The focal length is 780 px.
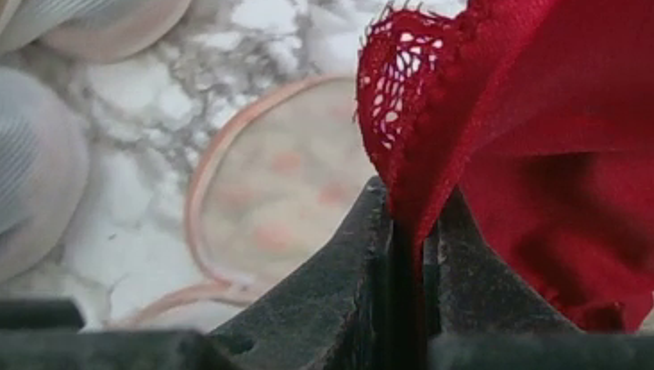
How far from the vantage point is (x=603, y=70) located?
15.4 centimetres

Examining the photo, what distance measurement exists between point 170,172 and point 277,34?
0.449ft

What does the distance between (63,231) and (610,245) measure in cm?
48.6

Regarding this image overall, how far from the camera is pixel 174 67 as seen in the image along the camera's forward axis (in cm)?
63.5

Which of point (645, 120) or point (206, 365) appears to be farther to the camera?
point (645, 120)

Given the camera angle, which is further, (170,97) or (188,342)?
(170,97)

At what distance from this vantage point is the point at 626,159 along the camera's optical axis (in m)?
0.172

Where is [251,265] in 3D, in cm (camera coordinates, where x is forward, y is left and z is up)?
(55.9, 5.0, -5.4)

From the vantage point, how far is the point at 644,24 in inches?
6.01

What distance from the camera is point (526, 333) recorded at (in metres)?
0.077

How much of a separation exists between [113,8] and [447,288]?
1.769 ft

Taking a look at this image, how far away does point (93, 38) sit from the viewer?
0.607 meters

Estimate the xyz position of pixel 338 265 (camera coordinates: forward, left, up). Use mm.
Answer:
(101, -2, -10)

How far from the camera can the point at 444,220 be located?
119mm

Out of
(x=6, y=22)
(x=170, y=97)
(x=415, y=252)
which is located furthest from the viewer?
(x=170, y=97)

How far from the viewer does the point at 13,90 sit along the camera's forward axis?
1.832ft

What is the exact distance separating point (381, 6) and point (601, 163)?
18.59 inches

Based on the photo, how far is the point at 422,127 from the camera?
0.400 ft

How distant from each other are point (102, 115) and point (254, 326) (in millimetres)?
575

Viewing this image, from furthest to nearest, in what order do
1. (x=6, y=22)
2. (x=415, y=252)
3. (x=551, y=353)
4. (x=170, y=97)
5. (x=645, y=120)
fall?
1. (x=170, y=97)
2. (x=6, y=22)
3. (x=645, y=120)
4. (x=415, y=252)
5. (x=551, y=353)

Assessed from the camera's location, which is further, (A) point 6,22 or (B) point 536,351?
(A) point 6,22

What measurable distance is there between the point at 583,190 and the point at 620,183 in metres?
0.010

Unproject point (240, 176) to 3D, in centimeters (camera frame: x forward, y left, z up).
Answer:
(58.7, 6.1, 0.8)
